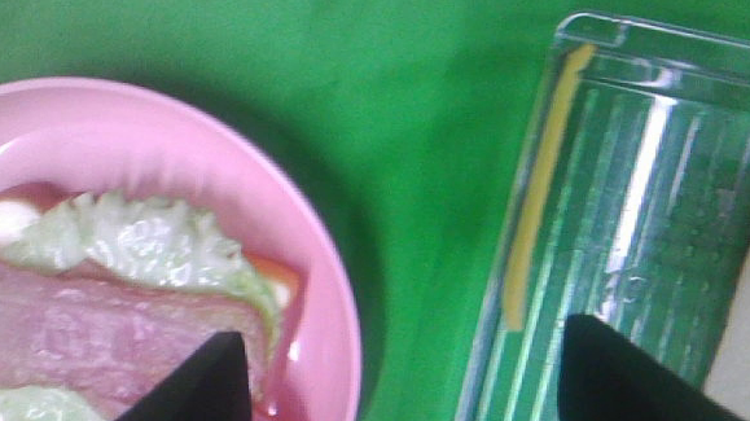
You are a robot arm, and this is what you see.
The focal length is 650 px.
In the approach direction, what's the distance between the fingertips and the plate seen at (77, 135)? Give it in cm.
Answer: About 15 centimeters.
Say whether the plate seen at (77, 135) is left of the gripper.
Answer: Yes.
